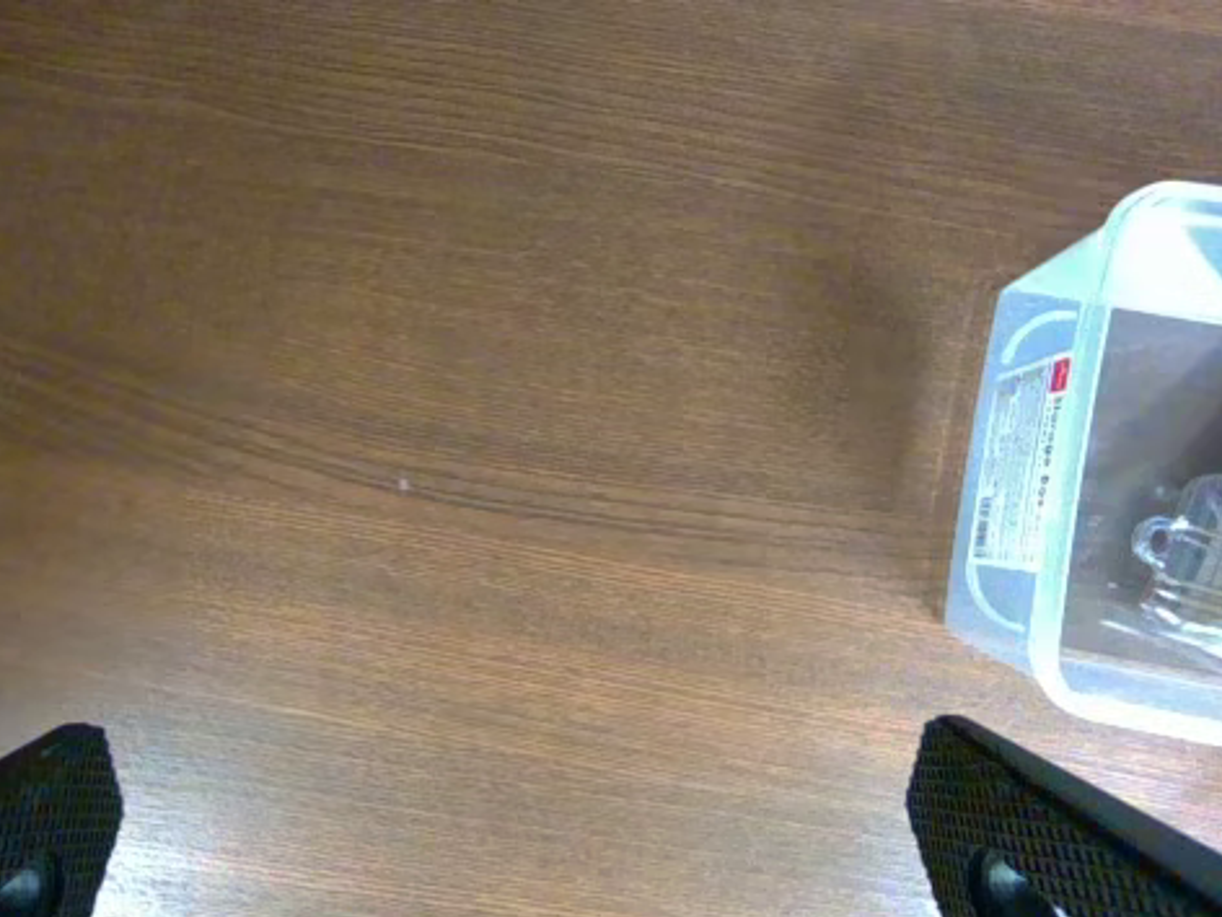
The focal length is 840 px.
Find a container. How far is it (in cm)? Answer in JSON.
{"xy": [1124, 457], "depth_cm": 37.5}
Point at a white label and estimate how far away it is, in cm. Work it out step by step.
Position in the image: (1026, 405)
Edges: (1004, 565), (1033, 365)
Apparent size = √((1033 − 1004)² + (565 − 365)²) = 202 px
Actual size ≈ 7.7 cm
Distance from the camera = focal length × actual size / apparent size = 840 × 7.7 / 202 = 32.0 cm
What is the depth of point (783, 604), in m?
0.38
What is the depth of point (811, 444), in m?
0.39
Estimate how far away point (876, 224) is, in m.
0.39
